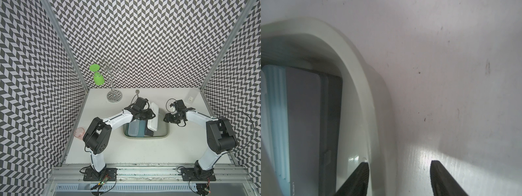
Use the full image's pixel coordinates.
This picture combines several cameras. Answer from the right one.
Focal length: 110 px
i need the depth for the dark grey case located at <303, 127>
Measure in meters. 0.130 meters.
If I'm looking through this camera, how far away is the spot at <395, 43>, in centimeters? 11.2 centimeters.
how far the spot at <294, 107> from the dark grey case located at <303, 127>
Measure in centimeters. 2.4 centimeters.
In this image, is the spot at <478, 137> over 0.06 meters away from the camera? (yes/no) Yes.
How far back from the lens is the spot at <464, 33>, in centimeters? 9.1 centimeters.
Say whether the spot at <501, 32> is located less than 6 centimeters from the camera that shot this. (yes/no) No.
